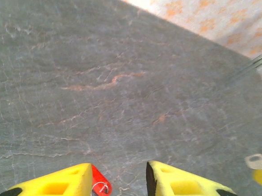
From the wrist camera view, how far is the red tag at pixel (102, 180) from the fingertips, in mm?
Close to 143 millimeters.
